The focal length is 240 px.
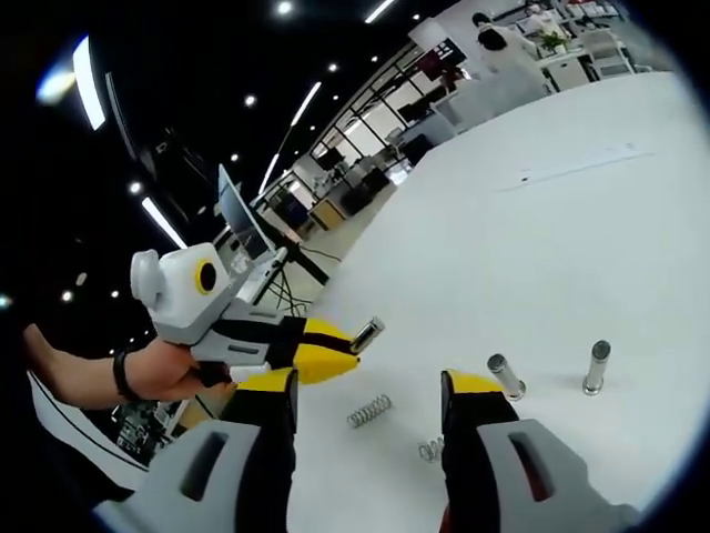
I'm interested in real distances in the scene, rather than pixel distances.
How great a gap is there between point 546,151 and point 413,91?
6.20 metres

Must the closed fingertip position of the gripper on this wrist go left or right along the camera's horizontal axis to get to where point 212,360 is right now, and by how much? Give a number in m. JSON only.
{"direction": "left", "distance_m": 0.116}

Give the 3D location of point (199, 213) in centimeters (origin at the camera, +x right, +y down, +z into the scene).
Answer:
(-373.4, -129.3, 420.6)

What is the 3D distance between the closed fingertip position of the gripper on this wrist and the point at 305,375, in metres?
0.06

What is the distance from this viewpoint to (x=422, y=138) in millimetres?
3813

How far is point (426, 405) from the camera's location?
181 millimetres

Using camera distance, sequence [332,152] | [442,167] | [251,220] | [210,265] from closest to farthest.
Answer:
1. [210,265]
2. [251,220]
3. [442,167]
4. [332,152]

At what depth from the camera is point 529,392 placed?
12.3 centimetres

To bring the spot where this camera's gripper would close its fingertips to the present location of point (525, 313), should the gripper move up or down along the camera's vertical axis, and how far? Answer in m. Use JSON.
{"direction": "up", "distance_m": 0.024}

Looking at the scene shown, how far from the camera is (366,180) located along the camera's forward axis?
5.01 m

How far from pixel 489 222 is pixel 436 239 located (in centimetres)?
10.0

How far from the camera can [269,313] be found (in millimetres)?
193

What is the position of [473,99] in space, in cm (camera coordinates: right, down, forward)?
(47.3, -75.7, 75.0)

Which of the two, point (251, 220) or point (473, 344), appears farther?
point (251, 220)

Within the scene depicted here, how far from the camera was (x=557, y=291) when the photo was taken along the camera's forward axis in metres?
0.16

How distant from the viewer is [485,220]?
31.1 cm

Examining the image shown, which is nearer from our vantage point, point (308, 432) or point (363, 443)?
point (363, 443)

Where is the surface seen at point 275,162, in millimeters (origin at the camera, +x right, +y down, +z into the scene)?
(-2295, -2778, 5249)

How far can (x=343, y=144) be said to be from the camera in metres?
5.51

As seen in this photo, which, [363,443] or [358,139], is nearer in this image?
[363,443]

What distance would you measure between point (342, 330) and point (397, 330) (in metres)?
0.13

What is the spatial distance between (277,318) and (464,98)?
3.673 ft

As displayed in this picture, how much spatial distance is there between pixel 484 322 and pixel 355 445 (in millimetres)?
179

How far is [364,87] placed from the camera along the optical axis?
4701 millimetres

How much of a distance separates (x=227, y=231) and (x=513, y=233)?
6589 millimetres

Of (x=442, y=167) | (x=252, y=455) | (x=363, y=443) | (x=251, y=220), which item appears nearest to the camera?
(x=252, y=455)

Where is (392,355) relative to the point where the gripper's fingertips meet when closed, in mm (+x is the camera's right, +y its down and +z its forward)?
(27, 37, 136)
